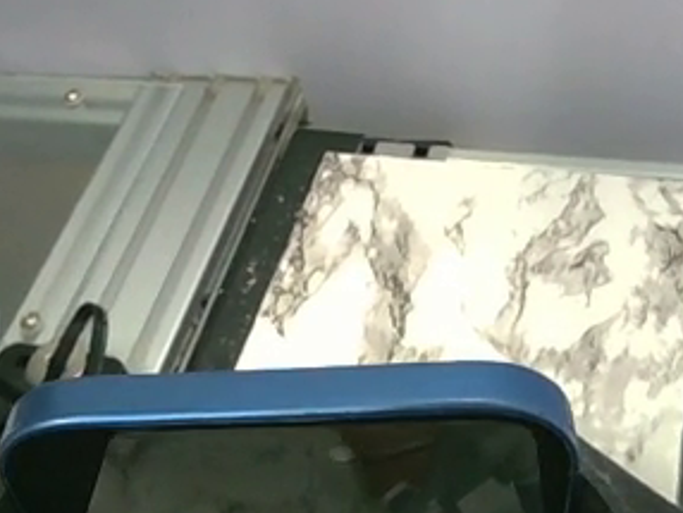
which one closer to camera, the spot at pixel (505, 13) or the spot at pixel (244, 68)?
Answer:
spot at pixel (505, 13)
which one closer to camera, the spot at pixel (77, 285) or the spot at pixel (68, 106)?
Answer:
spot at pixel (77, 285)
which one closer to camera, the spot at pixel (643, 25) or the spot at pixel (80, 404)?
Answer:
spot at pixel (80, 404)
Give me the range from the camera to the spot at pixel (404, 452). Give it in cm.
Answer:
11.1
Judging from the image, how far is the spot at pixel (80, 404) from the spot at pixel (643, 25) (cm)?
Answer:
38.2
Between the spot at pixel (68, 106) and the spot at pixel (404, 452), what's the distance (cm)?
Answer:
49.8
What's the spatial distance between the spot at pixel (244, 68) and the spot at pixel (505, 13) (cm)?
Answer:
15.8
